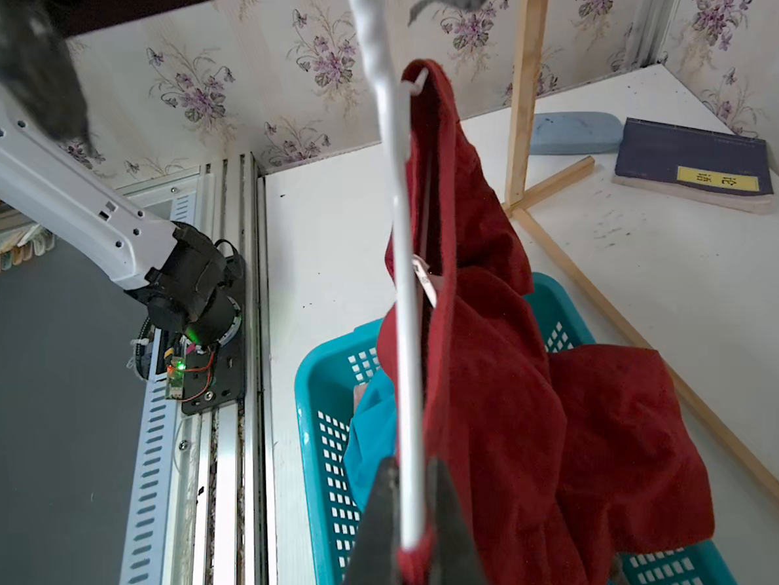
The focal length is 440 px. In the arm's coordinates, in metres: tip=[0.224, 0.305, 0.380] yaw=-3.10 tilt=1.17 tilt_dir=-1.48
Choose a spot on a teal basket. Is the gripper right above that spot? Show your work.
Teal basket: pixel (687, 577)
Spot straight below the gripper: (412, 484)
Gap right in the image ≈ 0.159 m
Gap up in the image ≈ 0.008 m (as if seen from straight overhead; perspective puts the point's pixel below the landing spot)
Image right, in the arm's axes = (cos(yaw), sin(yaw)) = (cos(-3.10), sin(-3.10)) = (-0.999, -0.042)
Image up, in the arm's axes = (-sin(yaw), cos(yaw)) = (0.042, -0.999)
Move = gap right × image right + gap up × image up = 0.159 × (-0.999, -0.042) + 0.008 × (0.042, -0.999) = (-0.159, -0.015) m
Goal = tip + move = (0.224, 0.305) + (-0.159, -0.015) = (0.065, 0.290) m
Length of the move = √((-0.159)² + (-0.015)²) = 0.160 m
Lined up (within 0.02 m)? 0.160 ≥ 0.02, so no
